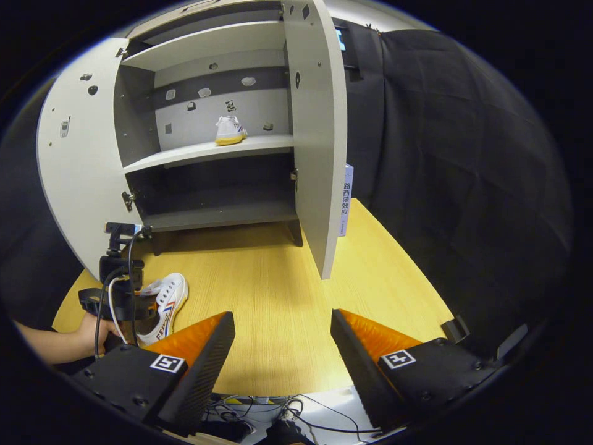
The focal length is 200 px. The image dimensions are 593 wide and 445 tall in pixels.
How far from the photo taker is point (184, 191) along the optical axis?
70.5cm

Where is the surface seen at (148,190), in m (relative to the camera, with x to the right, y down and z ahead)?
(-0.497, -0.129, 0.518)

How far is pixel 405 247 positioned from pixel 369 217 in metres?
0.402

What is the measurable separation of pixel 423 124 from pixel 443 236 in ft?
1.944

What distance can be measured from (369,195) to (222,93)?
3.292 feet

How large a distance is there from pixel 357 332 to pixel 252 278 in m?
0.426

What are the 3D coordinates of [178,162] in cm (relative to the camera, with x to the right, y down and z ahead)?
(-46.4, -28.0, 64.7)

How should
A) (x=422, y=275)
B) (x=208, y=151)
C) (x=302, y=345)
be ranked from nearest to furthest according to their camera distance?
(x=302, y=345), (x=208, y=151), (x=422, y=275)

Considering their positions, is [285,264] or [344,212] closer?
[285,264]

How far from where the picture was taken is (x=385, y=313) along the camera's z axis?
1.239 feet

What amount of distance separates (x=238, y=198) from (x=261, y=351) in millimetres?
518

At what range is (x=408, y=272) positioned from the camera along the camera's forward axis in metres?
0.499

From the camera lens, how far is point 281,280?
48.3 cm

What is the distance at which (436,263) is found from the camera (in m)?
0.771

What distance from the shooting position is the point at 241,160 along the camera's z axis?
705mm

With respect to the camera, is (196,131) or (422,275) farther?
(196,131)

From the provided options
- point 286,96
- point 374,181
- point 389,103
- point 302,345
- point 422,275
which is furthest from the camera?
point 374,181

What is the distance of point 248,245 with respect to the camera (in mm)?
616

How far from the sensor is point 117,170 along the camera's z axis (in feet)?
1.098

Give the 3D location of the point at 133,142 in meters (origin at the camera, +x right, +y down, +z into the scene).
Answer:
(-0.506, -0.298, 0.403)

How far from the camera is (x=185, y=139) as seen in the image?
607mm

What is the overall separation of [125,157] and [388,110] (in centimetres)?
119.0
